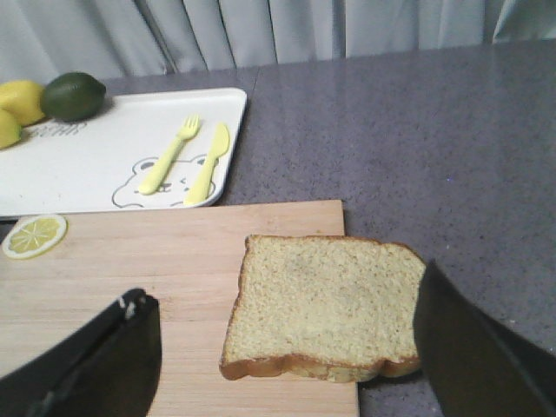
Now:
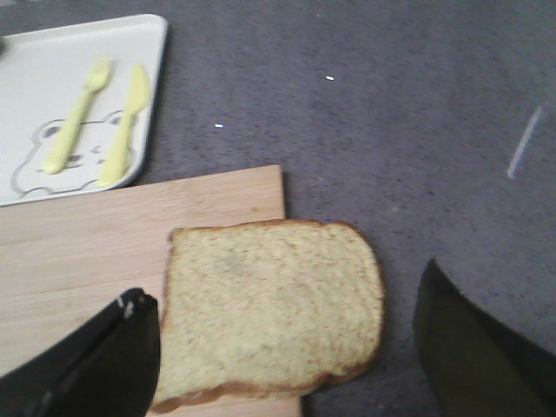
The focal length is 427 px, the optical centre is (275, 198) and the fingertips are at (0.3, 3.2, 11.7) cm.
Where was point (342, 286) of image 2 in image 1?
[399, 292]
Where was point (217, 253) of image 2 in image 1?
[287, 256]
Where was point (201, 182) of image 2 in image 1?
[272, 208]
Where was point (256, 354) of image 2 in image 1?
[319, 335]
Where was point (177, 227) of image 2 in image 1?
[252, 234]
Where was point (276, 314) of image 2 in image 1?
[338, 307]
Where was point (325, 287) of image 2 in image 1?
[383, 291]
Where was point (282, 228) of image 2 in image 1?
[345, 243]
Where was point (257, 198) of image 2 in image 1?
[321, 223]
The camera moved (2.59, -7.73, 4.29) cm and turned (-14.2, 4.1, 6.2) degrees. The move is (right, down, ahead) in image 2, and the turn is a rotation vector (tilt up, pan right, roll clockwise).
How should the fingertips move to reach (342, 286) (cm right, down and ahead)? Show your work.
Match in image 1: (399, 292)
Lens distortion: small
With the camera's turn undone = (399, 292) rotated by (14.2, -4.1, -6.2) degrees = (368, 172)
Parallax in y = 172 - 286 = -114 px
Pixels from centre = 172 - 198 = -26 px
Depth = (focal length * move down - pixels from centre * move ahead) / parallax = (427 * (-7.73) - (-26) * 4.29) / (-114) = (-3300.71 - (-111.54)) / (-114) = -3189.17 / (-114) = 28.0 cm
Right of the camera = (x - centre x) * depth / focal length = (342 - 275) * 28.0 / 427 = 4.4 cm
Down from the camera = (y - centre y) * depth / focal length = (286 - 198) * 28.0 / 427 = 5.8 cm
From the fingertips = (right, down, depth) - fingertips = (4.4, 5.8, 28.0) - (0.3, 3.2, 11.7) = (4.1, 2.6, 16.3) cm
Is that point where the fingertips would close? no
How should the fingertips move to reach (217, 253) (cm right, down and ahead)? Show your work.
Match in image 1: (287, 256)
Lens distortion: small
With the camera's turn undone = (287, 256) rotated by (14.2, -4.1, -6.2) degrees = (257, 150)
Parallax in y = 150 - 253 = -103 px
Pixels from centre = 150 - 198 = -48 px
Depth = (focal length * move down - pixels from centre * move ahead) / parallax = (427 * (-7.73) - (-48) * 4.29) / (-103) = (-3300.71 - (-205.92)) / (-103) = -3094.79 / (-103) = 30.0 cm
Right of the camera = (x - centre x) * depth / focal length = (217 - 275) * 30.0 / 427 = -4.1 cm
Down from the camera = (y - centre y) * depth / focal length = (253 - 198) * 30.0 / 427 = 3.9 cm
From the fingertips = (right, down, depth) - fingertips = (-4.1, 3.9, 30.0) - (0.3, 3.2, 11.7) = (-4.4, 0.7, 18.3) cm
Is that point where the fingertips would close? no
